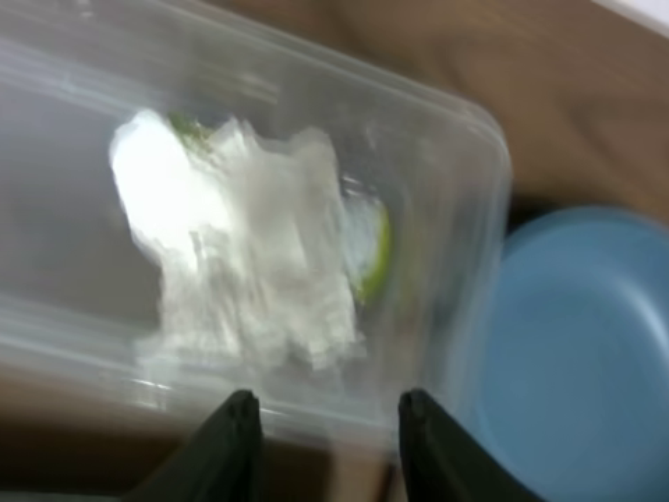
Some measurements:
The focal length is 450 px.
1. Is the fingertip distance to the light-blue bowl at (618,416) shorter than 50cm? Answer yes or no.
yes
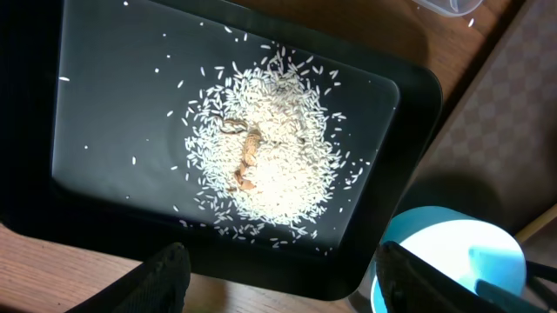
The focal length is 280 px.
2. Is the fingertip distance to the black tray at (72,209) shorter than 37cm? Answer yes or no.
yes
